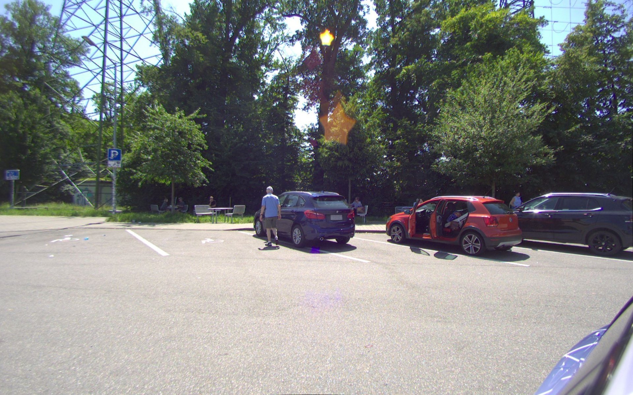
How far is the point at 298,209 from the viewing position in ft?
30.7

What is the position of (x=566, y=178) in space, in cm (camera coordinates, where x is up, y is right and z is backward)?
(94, 1657, -2133)

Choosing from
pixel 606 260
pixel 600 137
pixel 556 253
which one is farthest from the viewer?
pixel 600 137

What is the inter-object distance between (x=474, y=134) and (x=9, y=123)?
1324 inches

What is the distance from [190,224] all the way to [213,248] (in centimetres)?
709

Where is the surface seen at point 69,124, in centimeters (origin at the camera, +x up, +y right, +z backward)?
(979, -3588, -4828)

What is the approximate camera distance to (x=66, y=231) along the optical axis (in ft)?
41.5

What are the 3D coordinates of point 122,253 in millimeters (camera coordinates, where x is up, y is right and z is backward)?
(-1399, -4589, -7906)

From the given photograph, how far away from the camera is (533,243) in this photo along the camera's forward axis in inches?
395

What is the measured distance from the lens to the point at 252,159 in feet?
90.8

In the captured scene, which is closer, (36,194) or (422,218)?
(422,218)

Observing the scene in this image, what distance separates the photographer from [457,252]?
8.45m

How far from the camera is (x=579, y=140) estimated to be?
19.9 metres

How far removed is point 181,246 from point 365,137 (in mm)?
11621

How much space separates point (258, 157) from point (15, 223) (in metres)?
15.7

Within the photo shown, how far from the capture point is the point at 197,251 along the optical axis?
837cm

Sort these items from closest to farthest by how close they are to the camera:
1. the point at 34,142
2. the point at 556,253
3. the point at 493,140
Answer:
the point at 556,253 → the point at 493,140 → the point at 34,142

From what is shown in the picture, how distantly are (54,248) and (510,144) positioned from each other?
734 inches

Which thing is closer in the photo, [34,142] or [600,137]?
[600,137]

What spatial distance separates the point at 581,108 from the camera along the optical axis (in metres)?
20.6

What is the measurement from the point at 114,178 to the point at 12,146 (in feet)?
26.1

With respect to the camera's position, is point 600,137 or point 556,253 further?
point 600,137

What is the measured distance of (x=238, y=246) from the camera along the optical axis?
922 centimetres
